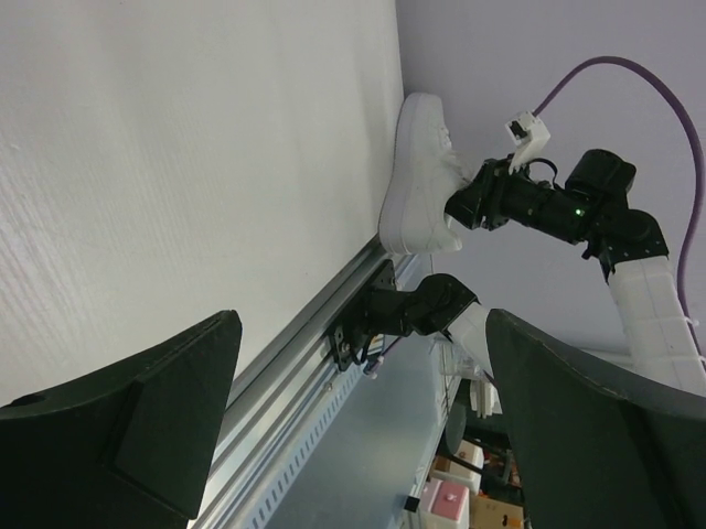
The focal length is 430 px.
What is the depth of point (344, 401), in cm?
57.8
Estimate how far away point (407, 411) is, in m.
0.829
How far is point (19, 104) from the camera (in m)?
0.214
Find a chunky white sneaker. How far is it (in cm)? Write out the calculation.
Location: (427, 173)
Endpoints: (392, 173), (463, 176)
Apparent size = √((463 - 392)² + (176 - 173)²) = 71 px
True size ≈ 10.9 cm
Distance = focal length × true size / apparent size = 430 × 10.9 / 71 = 66.0 cm
